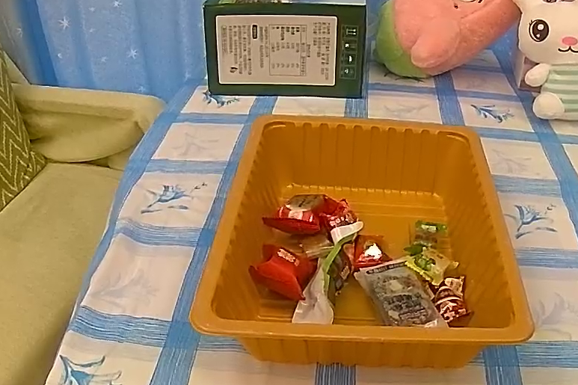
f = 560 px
farther from viewpoint the green box at 285,34 vs the orange plastic tray at 367,146: the green box
distance the pink plush at 449,19 to the green box at 285,34: 0.223 metres
camera-to-white rabbit toy at 569,49 distance: 0.631 metres
